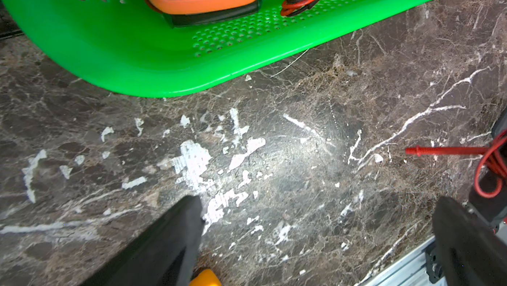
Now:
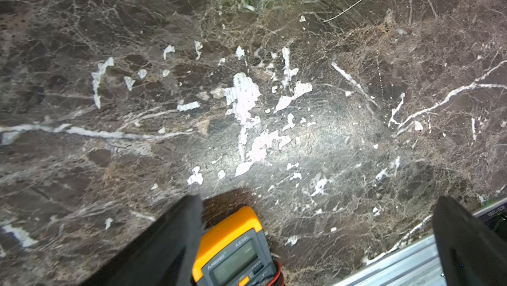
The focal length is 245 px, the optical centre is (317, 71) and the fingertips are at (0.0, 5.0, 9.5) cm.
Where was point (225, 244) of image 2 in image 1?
out of view
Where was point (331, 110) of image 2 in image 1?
[287, 159]
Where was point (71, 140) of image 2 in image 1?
[5, 240]
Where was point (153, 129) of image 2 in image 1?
[97, 212]
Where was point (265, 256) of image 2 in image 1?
out of view
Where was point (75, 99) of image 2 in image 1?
[6, 198]
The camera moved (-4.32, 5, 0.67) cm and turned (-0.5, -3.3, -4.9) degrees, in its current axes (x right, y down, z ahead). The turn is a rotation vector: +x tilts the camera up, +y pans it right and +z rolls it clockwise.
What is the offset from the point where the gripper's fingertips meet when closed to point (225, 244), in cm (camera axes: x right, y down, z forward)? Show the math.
Same point in image 1: out of view, so can't triangulate
Estimated depth ≈ 22.9 cm
Right of the camera ≈ -8.6 cm
Down from the camera ≈ 15.2 cm
From the fingertips = (right, down, depth) - fingertips = (-8.6, 15.2, 22.9) - (0.0, 5.0, 9.5) = (-8.6, 10.2, 13.4) cm
Is that point where the fingertips would close? no
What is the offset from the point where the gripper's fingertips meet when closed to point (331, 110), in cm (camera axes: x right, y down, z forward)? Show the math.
Same point in image 1: (287, 159)
Lens distortion: small, but non-square pixels can throw off triangulation
Estimated depth ≈ 28.8 cm
Right of the camera ≈ 1.6 cm
Down from the camera ≈ 4.3 cm
From the fingertips = (right, down, depth) - fingertips = (1.6, 4.3, 28.8) - (0.0, 5.0, 9.5) = (1.6, -0.7, 19.3) cm
Is that point where the fingertips would close? no
